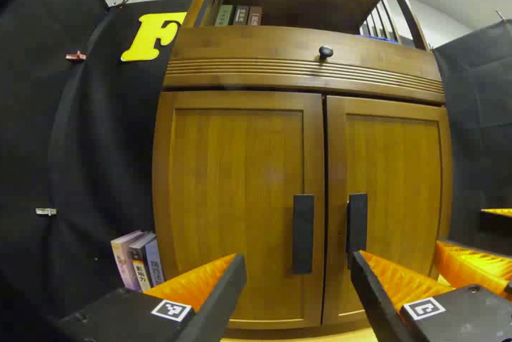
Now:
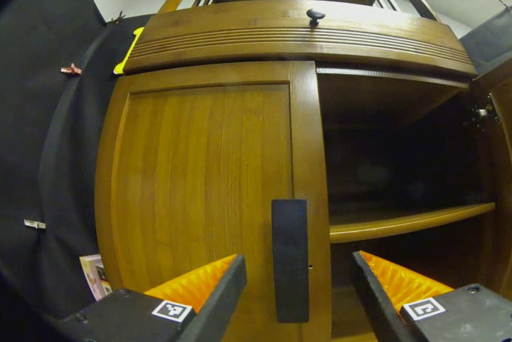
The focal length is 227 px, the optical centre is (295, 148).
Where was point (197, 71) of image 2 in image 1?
[233, 97]
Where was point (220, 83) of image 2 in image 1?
[251, 109]
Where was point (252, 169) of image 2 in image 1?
[275, 173]
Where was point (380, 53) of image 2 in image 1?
[372, 88]
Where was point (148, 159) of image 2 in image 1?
[200, 163]
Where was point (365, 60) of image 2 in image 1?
[361, 92]
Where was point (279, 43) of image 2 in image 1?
[296, 77]
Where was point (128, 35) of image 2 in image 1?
[133, 21]
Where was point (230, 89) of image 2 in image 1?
[259, 114]
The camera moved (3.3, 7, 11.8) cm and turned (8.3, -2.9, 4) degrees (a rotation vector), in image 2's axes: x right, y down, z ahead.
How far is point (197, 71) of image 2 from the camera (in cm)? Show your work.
Same point in image 1: (233, 97)
Lens distortion: too large to triangulate
Estimated depth ≈ 24.4 cm
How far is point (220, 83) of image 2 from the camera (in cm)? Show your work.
Same point in image 1: (251, 109)
Lens distortion: too large to triangulate
Estimated depth ≈ 24.1 cm
